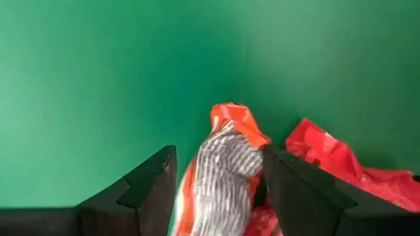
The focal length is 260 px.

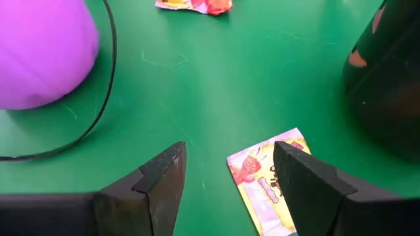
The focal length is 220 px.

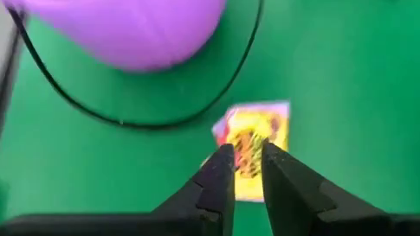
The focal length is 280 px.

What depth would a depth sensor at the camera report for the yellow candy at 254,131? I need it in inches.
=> 9.3 inches
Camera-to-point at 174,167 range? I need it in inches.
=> 9.8 inches
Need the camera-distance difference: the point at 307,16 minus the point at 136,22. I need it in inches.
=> 3.8 inches
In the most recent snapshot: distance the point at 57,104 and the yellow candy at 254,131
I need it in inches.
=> 7.7 inches
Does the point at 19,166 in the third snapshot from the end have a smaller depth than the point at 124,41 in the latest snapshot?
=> yes
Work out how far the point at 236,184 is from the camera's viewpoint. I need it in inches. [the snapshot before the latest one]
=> 7.9 inches
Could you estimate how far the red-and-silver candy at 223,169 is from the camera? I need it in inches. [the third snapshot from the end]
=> 4.4 inches
